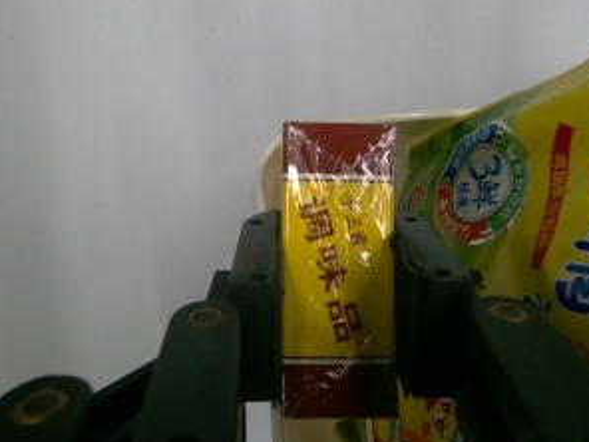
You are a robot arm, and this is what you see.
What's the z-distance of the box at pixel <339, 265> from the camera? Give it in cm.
9.3 centimeters

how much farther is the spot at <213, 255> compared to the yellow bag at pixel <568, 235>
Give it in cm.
11.8 centimeters

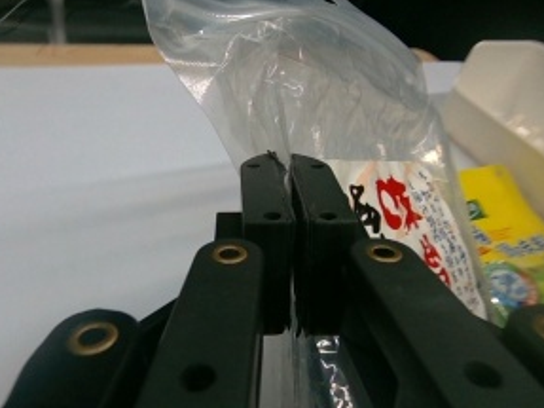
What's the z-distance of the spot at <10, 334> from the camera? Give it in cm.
18.8 centimeters

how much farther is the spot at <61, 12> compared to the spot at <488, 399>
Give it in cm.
145.1 centimeters

